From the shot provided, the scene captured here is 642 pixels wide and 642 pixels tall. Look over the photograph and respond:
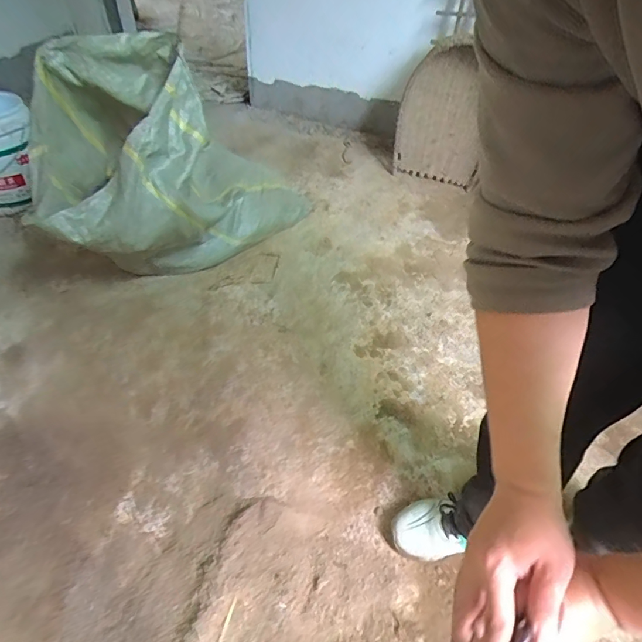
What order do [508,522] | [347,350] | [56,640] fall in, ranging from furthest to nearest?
[347,350], [56,640], [508,522]

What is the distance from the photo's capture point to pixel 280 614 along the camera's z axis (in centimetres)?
78.1

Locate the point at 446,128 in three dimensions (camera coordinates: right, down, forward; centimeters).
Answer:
(59.5, -91.6, 196.8)

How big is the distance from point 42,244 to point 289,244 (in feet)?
2.854

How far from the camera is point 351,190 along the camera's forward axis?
1.894m

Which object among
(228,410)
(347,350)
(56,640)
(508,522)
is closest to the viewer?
(508,522)

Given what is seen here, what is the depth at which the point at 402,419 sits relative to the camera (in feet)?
3.612

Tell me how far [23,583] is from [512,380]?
959 millimetres

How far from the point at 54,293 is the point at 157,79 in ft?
2.342

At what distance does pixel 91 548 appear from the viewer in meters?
0.845

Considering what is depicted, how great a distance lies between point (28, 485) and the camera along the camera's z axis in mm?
912

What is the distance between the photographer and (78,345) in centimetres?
118.1

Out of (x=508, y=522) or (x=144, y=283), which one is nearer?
(x=508, y=522)

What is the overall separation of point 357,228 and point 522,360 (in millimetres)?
1376

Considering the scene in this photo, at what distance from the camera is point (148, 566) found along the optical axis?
2.715 feet

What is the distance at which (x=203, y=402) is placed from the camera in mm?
1098

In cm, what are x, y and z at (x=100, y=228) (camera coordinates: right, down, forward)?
(-53.9, -22.5, 101.0)

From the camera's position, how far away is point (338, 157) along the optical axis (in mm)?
2148

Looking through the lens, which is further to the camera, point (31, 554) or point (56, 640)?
point (31, 554)

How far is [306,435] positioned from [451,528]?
1.277 feet

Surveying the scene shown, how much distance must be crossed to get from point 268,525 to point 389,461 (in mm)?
323

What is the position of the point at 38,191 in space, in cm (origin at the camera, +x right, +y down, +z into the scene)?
(-77.5, -35.5, 113.6)
